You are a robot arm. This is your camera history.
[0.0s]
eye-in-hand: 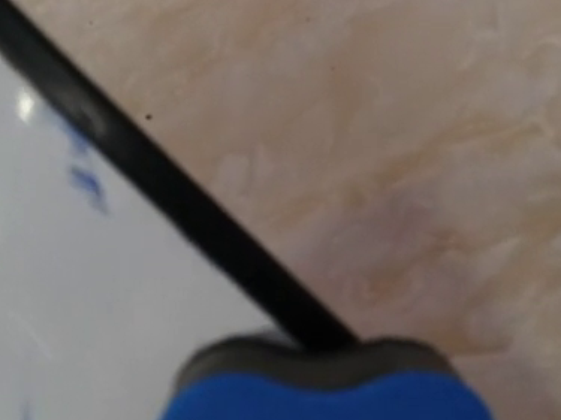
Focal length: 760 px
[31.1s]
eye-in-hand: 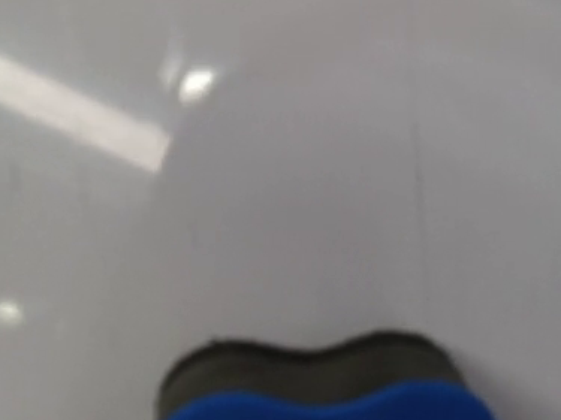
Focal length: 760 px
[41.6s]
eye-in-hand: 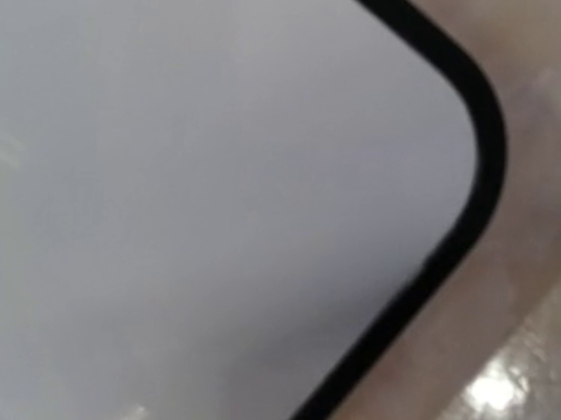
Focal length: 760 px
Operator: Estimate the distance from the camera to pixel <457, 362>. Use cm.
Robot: About 15.7 cm
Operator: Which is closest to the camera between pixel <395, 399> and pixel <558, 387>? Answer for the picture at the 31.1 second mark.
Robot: Pixel <395, 399>
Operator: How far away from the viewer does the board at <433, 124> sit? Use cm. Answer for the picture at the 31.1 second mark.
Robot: About 10.4 cm
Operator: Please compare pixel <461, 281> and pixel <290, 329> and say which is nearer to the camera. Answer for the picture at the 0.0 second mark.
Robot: Pixel <290, 329>
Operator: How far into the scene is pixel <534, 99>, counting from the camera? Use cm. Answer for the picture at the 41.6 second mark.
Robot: About 16.6 cm
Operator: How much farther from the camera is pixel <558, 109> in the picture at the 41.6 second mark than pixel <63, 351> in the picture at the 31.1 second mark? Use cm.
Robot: 5.7 cm
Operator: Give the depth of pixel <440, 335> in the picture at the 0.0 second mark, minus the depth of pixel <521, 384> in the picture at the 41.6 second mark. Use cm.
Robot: 2.9 cm
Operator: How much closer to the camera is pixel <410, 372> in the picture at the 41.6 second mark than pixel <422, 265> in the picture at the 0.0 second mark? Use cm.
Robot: 2.8 cm
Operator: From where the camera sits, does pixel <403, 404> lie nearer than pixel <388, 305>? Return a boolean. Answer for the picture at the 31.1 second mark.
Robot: True
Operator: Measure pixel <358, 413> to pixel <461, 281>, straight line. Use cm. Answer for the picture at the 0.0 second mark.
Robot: About 10.4 cm
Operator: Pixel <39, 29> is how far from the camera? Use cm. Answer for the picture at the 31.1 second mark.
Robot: About 10.4 cm
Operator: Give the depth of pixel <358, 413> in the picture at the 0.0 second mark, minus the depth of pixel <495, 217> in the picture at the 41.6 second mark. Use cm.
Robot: -7.9 cm
